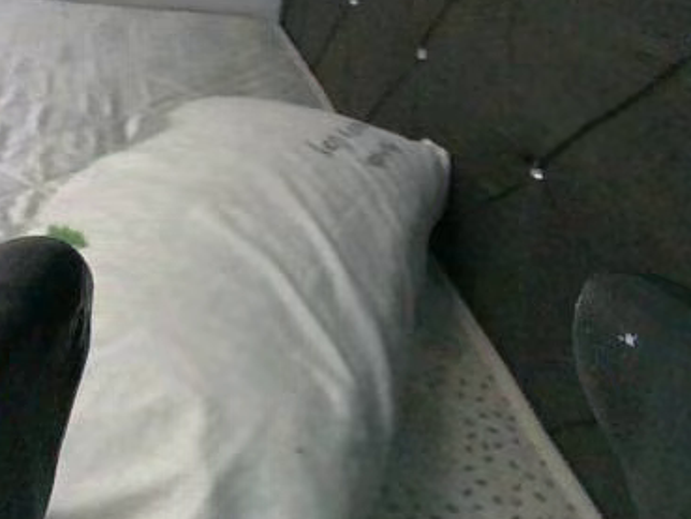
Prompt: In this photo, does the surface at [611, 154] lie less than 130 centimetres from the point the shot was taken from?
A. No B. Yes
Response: B. Yes

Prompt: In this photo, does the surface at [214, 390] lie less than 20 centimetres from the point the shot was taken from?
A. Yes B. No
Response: B. No

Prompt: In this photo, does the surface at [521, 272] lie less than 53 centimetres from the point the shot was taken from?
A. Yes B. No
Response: B. No

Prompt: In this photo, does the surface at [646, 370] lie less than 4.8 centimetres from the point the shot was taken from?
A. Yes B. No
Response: B. No

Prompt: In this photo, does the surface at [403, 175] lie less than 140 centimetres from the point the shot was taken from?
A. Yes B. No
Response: A. Yes

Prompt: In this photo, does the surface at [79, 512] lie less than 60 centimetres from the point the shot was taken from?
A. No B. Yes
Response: B. Yes

